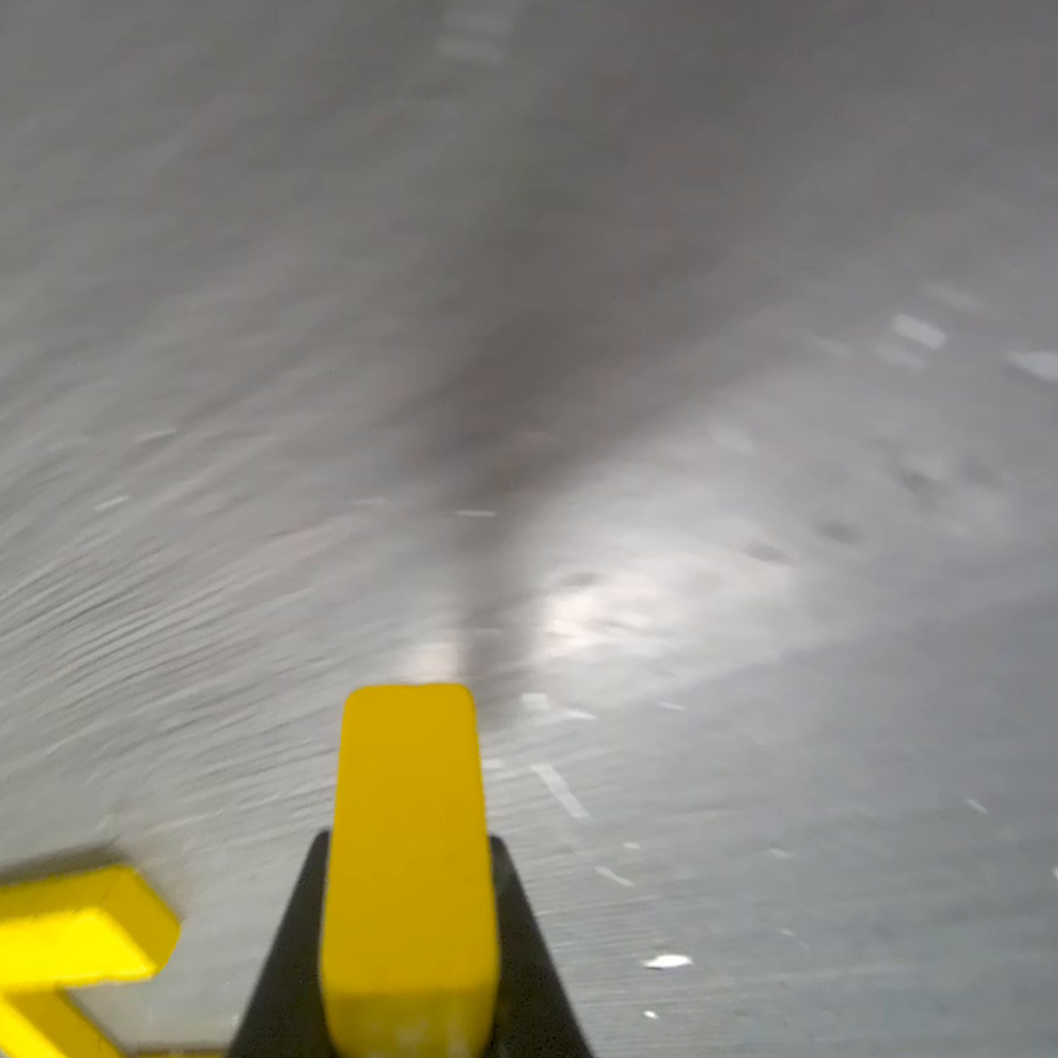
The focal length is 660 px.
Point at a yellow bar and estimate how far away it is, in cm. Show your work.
Pixel: (411, 941)
Edges: (326, 879), (491, 879)
Span in the image = 491 - 326 = 165 px
Actual span: about 1.8 cm
Depth = focal length * actual span / span in the image = 660 * 1.8 / 165 = 7.2 cm
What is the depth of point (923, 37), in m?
0.076
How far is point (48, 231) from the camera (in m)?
0.114
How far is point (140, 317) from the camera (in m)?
0.117
